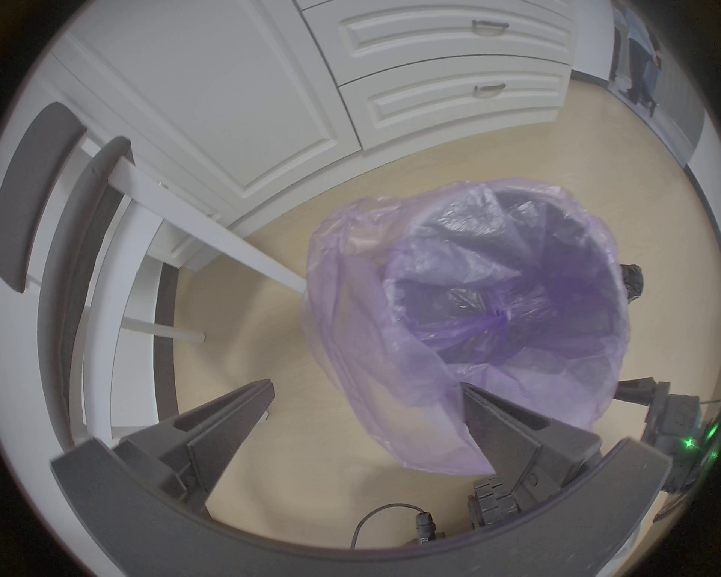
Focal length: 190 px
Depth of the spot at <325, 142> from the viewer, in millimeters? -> It's roughly 409 millimeters from the lens.
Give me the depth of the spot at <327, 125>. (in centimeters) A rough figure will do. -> Approximately 37 centimeters.
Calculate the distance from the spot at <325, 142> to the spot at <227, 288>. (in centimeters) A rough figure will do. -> About 54 centimeters, straight-line.
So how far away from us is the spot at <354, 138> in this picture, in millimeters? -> The spot at <354, 138> sits about 415 millimeters away.
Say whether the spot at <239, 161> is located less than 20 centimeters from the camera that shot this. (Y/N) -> N
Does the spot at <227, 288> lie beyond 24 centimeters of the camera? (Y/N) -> Y
